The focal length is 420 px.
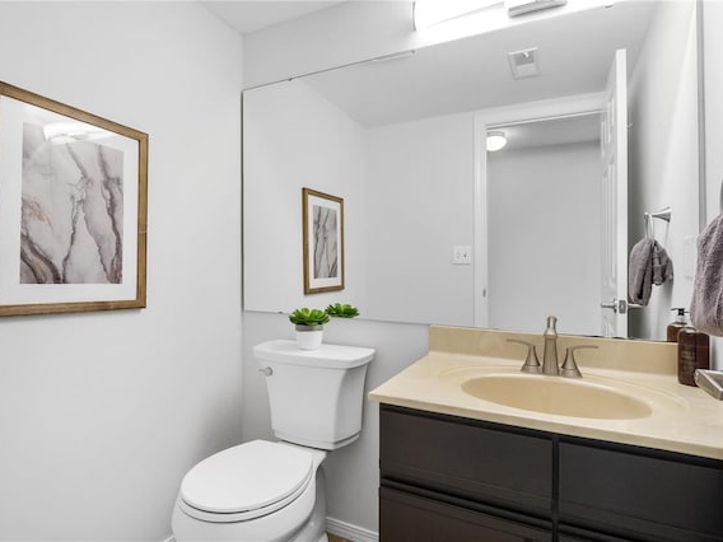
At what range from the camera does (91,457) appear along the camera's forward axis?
4.77 feet

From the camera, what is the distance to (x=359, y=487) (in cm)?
179

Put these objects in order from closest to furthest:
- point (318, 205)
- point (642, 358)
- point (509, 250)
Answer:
point (642, 358)
point (509, 250)
point (318, 205)

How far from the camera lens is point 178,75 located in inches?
69.1

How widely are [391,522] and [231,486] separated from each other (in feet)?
1.77

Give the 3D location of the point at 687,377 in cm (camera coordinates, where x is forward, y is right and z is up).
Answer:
(114, 89, -29)

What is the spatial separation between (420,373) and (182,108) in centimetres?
143

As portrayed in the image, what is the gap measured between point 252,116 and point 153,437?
1.47 m

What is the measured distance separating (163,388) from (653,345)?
1.74 meters

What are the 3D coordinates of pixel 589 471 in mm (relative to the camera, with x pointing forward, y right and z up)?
(865, 471, -412)

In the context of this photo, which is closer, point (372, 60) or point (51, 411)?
point (51, 411)

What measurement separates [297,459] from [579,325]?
3.51 feet

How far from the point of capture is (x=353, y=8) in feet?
5.94

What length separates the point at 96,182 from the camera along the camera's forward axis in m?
1.46

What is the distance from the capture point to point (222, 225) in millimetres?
1976

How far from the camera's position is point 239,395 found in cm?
208

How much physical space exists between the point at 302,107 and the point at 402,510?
166cm

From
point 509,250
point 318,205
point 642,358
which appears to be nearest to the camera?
point 642,358

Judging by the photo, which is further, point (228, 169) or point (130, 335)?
point (228, 169)

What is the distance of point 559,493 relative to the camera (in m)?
0.89

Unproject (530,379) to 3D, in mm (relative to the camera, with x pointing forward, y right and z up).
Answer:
(1268, 508, -327)

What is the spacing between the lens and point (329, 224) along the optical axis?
1861 mm

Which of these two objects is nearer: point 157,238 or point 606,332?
point 606,332
